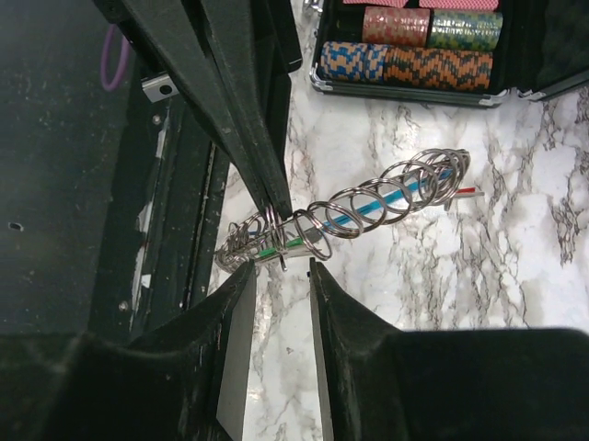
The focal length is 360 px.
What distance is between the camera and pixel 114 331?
17.41 inches

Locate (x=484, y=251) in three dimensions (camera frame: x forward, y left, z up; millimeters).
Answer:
(383, -200, -31)

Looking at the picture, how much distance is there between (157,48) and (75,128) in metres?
0.451

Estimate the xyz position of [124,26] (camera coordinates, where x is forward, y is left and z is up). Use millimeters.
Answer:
(148, 72, 82)

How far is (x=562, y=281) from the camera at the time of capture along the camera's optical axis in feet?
1.203

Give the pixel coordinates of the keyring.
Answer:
(368, 208)

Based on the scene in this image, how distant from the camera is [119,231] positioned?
1.497 feet

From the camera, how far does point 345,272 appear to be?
405 mm

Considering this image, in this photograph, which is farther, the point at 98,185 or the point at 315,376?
the point at 98,185

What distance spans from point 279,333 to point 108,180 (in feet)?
0.969

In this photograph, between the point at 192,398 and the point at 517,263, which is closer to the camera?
the point at 192,398

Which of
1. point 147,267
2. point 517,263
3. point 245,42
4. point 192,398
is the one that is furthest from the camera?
point 147,267

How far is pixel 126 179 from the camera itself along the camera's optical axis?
462mm

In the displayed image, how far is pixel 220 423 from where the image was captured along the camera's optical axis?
3.13 inches

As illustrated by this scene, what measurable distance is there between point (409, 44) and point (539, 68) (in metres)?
0.128

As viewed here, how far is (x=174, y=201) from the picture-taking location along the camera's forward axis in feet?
1.479

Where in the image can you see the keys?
(275, 245)

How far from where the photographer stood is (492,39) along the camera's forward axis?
1.193 ft
